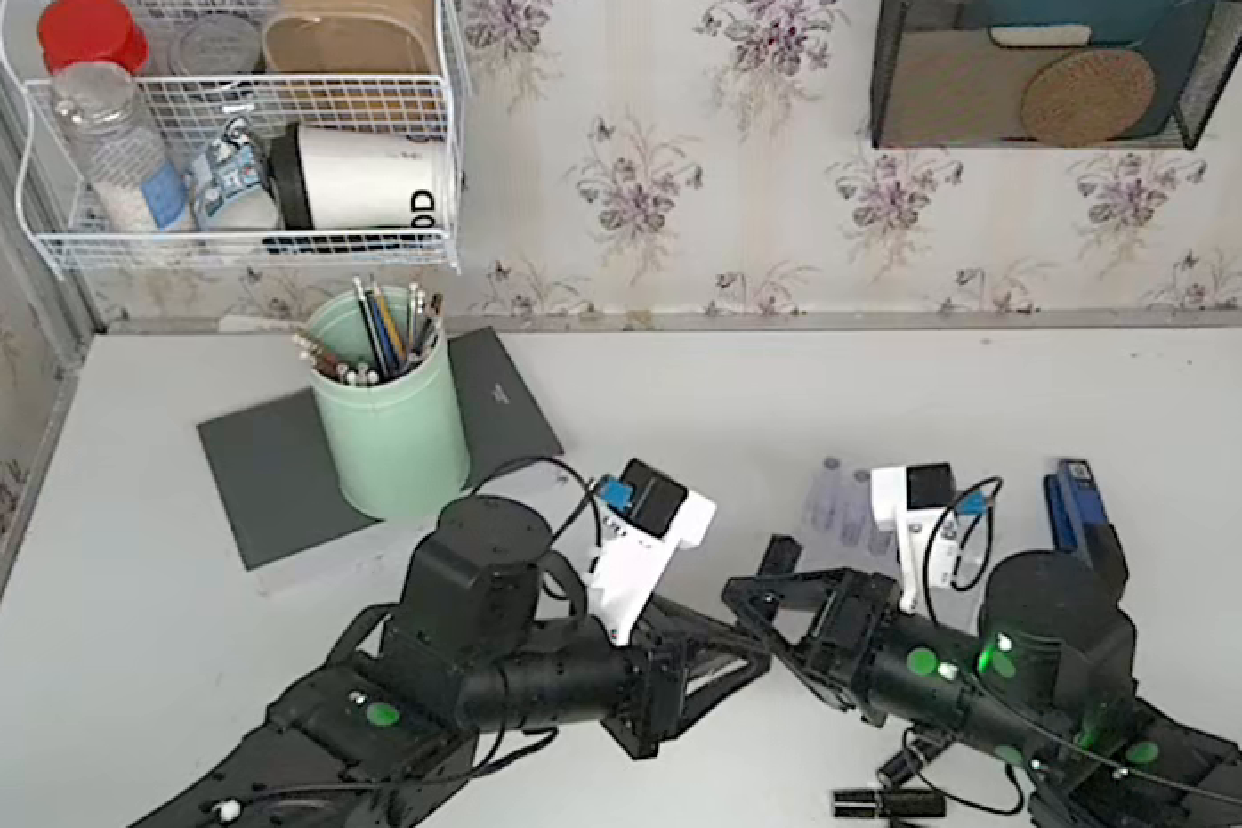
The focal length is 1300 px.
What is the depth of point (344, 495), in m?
1.045
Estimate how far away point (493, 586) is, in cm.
61.1
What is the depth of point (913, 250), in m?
1.225
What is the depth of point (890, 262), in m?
1.233
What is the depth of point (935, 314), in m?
1.267
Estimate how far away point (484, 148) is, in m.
1.143
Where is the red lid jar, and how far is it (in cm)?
(75, 27), 92.6 cm
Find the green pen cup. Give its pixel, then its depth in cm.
(387, 380), 91.8 cm
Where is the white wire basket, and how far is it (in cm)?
(233, 109), 95.5 cm
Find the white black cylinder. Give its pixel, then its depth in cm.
(321, 178), 95.6 cm
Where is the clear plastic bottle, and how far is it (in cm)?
(112, 159), 92.8 cm
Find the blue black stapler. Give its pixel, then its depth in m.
(1072, 495), 1.069 m
